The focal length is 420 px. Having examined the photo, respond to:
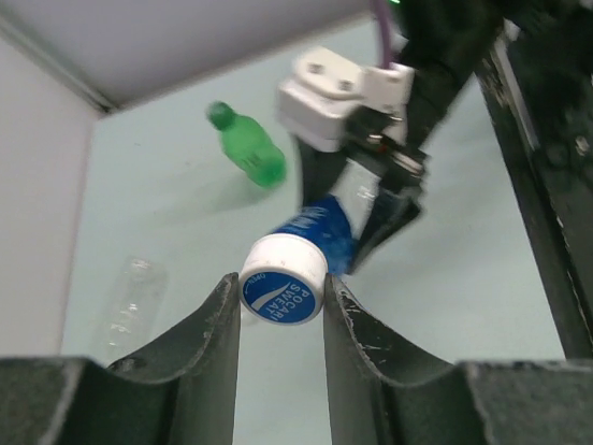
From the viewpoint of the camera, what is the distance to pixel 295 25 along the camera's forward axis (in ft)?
2.513

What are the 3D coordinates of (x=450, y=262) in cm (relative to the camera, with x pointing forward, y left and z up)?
(49.7, -18.2, -4.8)

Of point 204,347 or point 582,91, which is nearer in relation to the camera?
point 204,347

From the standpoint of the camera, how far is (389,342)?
8.7 centimetres

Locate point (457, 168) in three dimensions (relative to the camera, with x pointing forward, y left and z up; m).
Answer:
(0.538, -0.204, 0.069)

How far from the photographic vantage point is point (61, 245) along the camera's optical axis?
28.62 inches

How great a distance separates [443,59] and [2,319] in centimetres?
66.8

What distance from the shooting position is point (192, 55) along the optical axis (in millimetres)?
809

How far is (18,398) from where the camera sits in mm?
31

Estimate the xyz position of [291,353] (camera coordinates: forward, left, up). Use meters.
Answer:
(0.082, 0.001, -0.026)

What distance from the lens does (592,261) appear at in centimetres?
44.1

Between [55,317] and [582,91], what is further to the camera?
[55,317]

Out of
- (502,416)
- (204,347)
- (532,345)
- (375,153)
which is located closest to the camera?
(502,416)

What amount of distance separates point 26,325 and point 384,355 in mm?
714

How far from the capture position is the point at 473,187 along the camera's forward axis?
52.0 cm

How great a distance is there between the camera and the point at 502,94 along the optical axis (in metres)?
0.562

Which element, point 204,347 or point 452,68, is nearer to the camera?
point 204,347

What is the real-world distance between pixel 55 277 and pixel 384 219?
0.630 meters

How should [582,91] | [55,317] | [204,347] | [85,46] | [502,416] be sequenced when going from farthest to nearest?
[85,46]
[55,317]
[582,91]
[204,347]
[502,416]

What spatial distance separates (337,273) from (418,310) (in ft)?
0.709

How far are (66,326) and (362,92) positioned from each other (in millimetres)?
672

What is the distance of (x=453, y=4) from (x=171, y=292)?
0.535 meters

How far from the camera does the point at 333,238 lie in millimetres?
310
